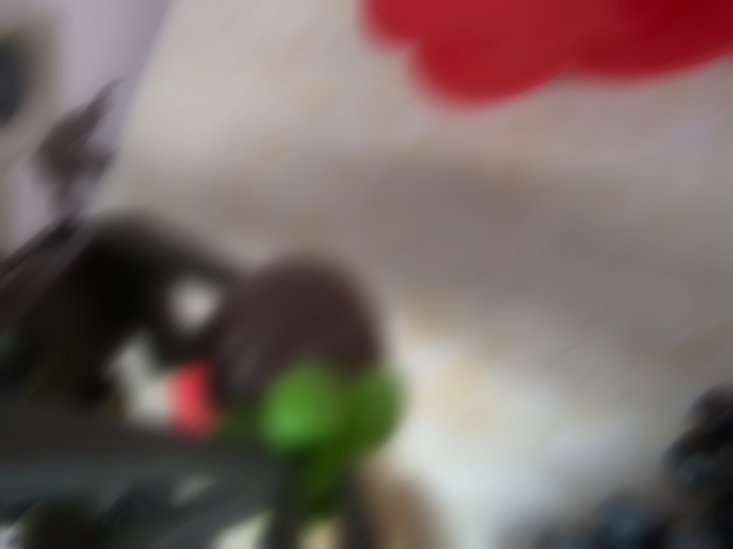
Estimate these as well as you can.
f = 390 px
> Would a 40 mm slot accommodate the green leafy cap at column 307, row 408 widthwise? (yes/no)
yes
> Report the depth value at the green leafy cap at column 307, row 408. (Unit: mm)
94 mm
